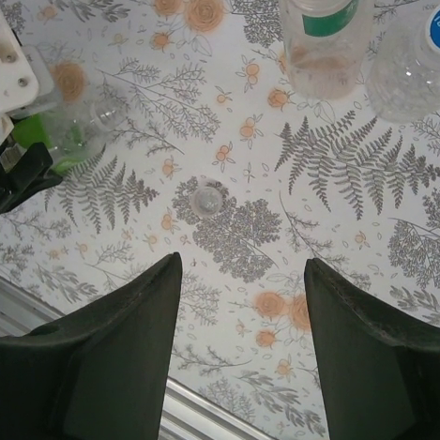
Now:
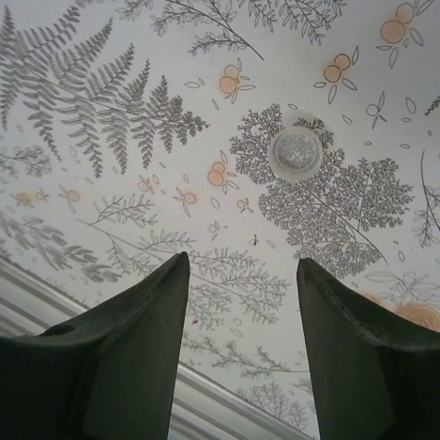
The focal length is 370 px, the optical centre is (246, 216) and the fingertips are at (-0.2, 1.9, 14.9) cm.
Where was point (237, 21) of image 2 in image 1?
[168, 136]
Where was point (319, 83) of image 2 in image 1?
[214, 162]
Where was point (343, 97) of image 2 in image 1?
[229, 167]
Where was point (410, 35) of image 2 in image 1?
[255, 132]
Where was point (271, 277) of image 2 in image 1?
[208, 288]
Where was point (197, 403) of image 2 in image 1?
[168, 406]
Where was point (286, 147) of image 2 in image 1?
[203, 200]
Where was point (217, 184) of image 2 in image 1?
[167, 228]
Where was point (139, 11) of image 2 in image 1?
[119, 139]
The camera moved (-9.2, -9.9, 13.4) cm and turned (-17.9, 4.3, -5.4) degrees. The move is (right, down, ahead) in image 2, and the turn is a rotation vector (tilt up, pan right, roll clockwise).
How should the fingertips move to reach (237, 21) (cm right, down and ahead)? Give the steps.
Same point in image 1: (168, 136)
Lens distortion: small
Corrected for the turn = (168, 136) rotated by (17.9, -4.3, 5.4) degrees = (141, -12)
Parallax in x = 141 - 237 = -96 px
Pixels from centre = 141 - 246 = -105 px
Depth = (focal length × move right - pixels from centre × move ahead) / parallax = (370 × (-9.2) - (-105) × 13.4) / (-96) = (-3404 - (-1407)) / (-96) = -1997 / (-96) = 20.8 cm
Right of the camera = (x - centre x) × depth / focal length = (237 - 246) × 20.8 / 370 = -0.5 cm
Down from the camera = (y - centre y) × depth / focal length = (21 - 216) × 20.8 / 370 = -11.0 cm
From the fingertips = (right, down, depth) - fingertips = (-0.5, -11.0, 20.8) - (-0.2, 1.9, 14.9) = (-0.3, -12.9, 5.9) cm
If I closed now, would that point be between the fingertips? no
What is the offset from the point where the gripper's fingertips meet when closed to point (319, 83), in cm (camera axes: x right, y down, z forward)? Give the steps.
Same point in image 1: (214, 162)
Lens distortion: small
Corrected for the turn = (214, 162) rotated by (17.9, -4.3, 5.4) degrees = (192, 28)
Parallax in x = 192 - 319 = -127 px
Pixels from centre = 192 - 246 = -54 px
Depth = (focal length × move right - pixels from centre × move ahead) / parallax = (370 × (-9.2) - (-54) × 13.4) / (-127) = (-3404 - (-723.6)) / (-127) = -2680.4 / (-127) = 21.1 cm
Right of the camera = (x - centre x) × depth / focal length = (319 - 246) × 21.1 / 370 = 4.2 cm
Down from the camera = (y - centre y) × depth / focal length = (83 - 216) × 21.1 / 370 = -7.6 cm
From the fingertips = (right, down, depth) - fingertips = (4.2, -7.6, 21.1) - (-0.2, 1.9, 14.9) = (4.4, -9.5, 6.2) cm
If I closed now, would that point be between the fingertips? no
